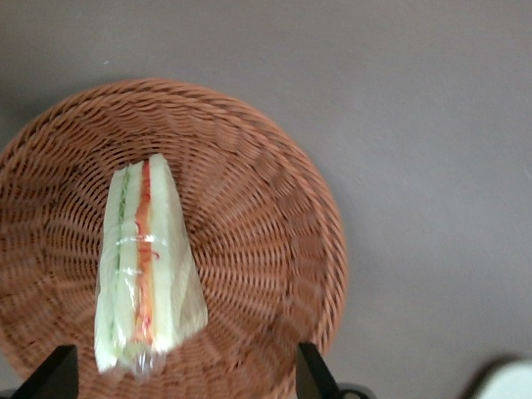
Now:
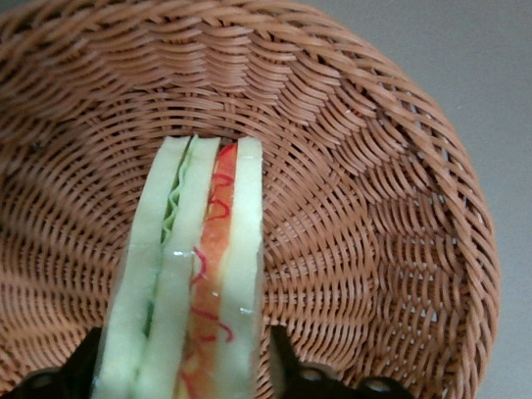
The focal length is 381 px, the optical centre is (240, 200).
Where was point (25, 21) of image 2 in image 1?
[21, 139]
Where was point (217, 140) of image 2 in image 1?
[142, 162]
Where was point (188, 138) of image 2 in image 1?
[126, 167]
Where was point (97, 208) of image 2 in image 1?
[97, 225]
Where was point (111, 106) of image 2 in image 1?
[84, 165]
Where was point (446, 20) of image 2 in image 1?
[259, 38]
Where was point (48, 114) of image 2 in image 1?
[52, 181]
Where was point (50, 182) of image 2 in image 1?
[67, 220]
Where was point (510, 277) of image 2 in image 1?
[380, 180]
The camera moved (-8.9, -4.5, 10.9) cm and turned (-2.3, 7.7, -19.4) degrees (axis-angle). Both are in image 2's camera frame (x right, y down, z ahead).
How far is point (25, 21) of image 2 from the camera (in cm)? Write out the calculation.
Match in image 1: (21, 139)
Lens distortion: small
With the camera's turn undone = (21, 139) rotated by (2.3, -7.7, 19.4) degrees = (-15, 32)
Parallax in x = -15 - 25 = -40 px
Pixels from centre = -15 - 240 = -255 px
Depth = (focal length * move right - pixels from centre * move ahead) / parallax = (381 * (-8.9) - (-255) * 10.9) / (-40) = (-3390.9 - (-2779.5)) / (-40) = -611.4 / (-40) = 15.3 cm
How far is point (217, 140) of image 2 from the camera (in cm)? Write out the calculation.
Match in image 1: (142, 162)
Lens distortion: small
With the camera's turn undone = (142, 162) rotated by (2.3, -7.7, 19.4) degrees = (107, 104)
Parallax in x = 107 - 217 = -110 px
Pixels from centre = 107 - 240 = -133 px
Depth = (focal length * move right - pixels from centre * move ahead) / parallax = (381 * (-8.9) - (-133) * 10.9) / (-110) = (-3390.9 - (-1449.7)) / (-110) = -1941.2 / (-110) = 17.6 cm
